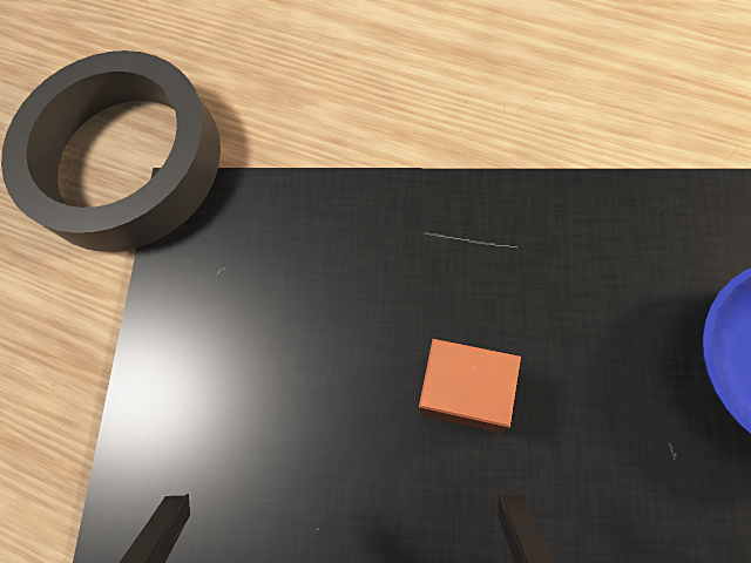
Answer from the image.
Q1. How far must I push the gripper forward so the fingertips line up with point (499, 264)? Use meters. No need to be exact.
A1. About 0.11 m along the axis.

Q2. Which side of the fingers is the roll of tape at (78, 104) on, and how far over? Use meters. No need to be exact.
A2. That's 0.15 m to the left.

Q3. To aim the TCP right at the roll of tape, is that up or down in the image?
A3. Up, as the camera sees it.

Q4. Measured only along the gripper's pointing direction, how far away from the fingertips is point (285, 237)? Use meters. No need to be exact.
A4. Estimated 0.13 m.

Q5. What's the fingertip-to-target distance if the target is the block? Use meters. No need to be exact.
A5. 0.07 m from the fingertips.

